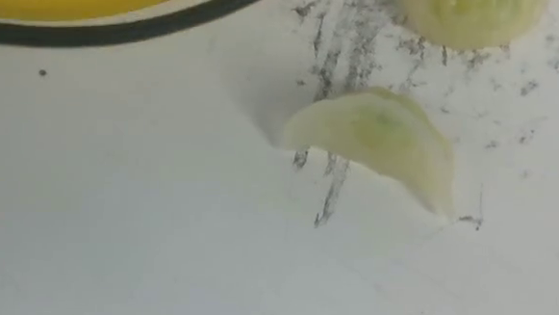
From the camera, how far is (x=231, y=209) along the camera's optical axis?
0.30m

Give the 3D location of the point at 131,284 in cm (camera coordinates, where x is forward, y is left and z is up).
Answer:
(28.8, 5.0, -4.3)

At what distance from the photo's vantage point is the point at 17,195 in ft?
1.00

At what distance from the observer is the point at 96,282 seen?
289 millimetres

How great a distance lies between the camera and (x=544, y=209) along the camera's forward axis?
0.960 ft

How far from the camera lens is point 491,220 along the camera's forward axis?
0.29m

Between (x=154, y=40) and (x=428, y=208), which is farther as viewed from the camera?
(x=154, y=40)

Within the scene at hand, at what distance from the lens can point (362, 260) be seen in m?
0.29

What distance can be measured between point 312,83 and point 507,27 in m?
0.07

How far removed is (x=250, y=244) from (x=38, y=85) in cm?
10.5

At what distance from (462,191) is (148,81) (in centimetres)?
12.0

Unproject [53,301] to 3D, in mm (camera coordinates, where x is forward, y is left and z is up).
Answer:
(287, 76, -48)

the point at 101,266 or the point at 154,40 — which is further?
the point at 154,40

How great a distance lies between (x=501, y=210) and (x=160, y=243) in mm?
114

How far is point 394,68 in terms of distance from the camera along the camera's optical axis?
1.050 ft

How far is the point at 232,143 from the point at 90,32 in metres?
0.07

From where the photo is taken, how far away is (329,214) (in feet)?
0.97

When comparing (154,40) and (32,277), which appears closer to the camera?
(32,277)

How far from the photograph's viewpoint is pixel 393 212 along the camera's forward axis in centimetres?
29.5

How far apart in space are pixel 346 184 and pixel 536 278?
68mm

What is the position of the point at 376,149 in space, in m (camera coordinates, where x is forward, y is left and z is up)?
(0.291, -0.032, 0.002)
